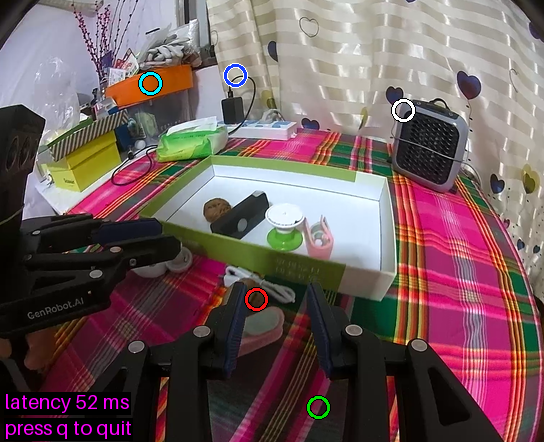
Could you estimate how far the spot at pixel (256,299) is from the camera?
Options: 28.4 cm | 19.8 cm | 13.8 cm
13.8 cm
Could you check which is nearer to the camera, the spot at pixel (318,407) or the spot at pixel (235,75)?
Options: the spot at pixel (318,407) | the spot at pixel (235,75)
the spot at pixel (318,407)
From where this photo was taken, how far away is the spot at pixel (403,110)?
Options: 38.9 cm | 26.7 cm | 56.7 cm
26.7 cm
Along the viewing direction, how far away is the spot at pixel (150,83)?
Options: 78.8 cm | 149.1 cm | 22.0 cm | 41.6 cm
41.6 cm
